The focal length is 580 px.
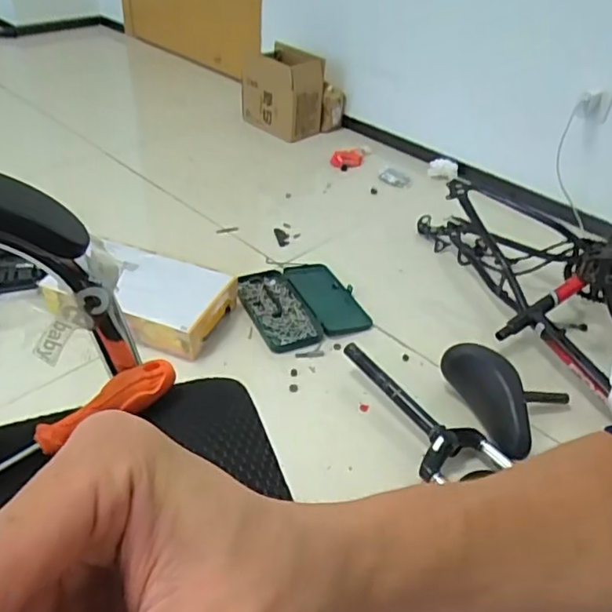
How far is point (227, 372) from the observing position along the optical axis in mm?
1127

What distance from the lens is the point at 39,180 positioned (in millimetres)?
1831

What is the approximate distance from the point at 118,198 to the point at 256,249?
62.5cm

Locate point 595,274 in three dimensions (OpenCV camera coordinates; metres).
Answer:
(0.565, -0.062, 1.126)

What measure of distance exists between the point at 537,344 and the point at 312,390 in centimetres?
50.2

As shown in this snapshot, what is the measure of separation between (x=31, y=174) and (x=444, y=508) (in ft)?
6.293

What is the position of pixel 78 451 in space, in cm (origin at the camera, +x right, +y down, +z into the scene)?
(-5.4, 3.4, 13.6)

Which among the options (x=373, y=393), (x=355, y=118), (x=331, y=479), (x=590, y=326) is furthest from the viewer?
(x=355, y=118)

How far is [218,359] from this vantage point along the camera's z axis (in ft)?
3.708

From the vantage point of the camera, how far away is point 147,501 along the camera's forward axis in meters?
0.139

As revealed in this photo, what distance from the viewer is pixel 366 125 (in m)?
1.977

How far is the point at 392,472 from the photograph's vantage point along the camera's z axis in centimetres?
100.8

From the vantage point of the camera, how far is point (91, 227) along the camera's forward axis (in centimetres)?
201.3

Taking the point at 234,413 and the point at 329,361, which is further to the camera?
the point at 329,361

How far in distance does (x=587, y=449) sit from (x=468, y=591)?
0.356 feet

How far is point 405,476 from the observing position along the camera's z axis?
3.302 feet

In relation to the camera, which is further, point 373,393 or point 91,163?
point 91,163

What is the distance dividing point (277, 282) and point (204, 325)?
0.256 metres

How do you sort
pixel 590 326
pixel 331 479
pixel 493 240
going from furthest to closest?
pixel 493 240
pixel 590 326
pixel 331 479

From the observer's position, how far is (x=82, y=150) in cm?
174.8

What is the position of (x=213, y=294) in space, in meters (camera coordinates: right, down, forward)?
(-0.196, -0.024, 1.219)

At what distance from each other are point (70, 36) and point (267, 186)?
1340mm

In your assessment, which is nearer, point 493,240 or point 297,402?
point 297,402
